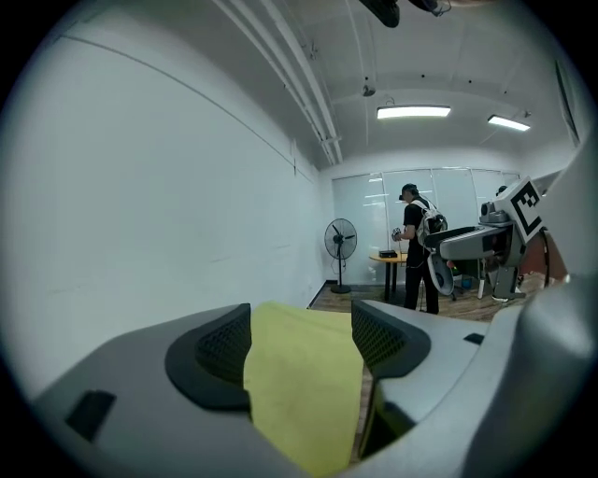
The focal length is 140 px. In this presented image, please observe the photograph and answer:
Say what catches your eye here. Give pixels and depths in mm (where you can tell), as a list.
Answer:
- person [417,244]
- yellow tablecloth [304,397]
- fan [341,240]: 2458 mm

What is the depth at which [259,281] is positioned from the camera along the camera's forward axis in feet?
3.440

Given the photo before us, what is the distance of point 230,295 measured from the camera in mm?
784

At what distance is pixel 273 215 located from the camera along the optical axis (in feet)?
4.258

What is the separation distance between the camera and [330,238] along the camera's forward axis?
2.549 metres

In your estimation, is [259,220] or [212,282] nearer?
[212,282]

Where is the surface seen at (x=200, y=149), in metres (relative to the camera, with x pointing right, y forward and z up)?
(-0.562, 0.622, 0.487)

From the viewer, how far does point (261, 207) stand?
113.4cm

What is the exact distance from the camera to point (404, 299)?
1825 millimetres

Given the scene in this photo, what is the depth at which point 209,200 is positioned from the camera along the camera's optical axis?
0.703 meters

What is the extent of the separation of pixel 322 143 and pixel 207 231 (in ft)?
7.085

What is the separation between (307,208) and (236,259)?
5.008ft

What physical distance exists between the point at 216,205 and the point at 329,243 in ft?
6.829

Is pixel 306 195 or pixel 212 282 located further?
pixel 306 195

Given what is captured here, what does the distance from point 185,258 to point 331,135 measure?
2.353 metres

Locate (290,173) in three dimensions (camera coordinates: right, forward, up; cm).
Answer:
(-12.5, 167.5, 79.0)

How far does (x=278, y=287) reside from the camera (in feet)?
4.252

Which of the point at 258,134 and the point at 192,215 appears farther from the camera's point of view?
the point at 258,134
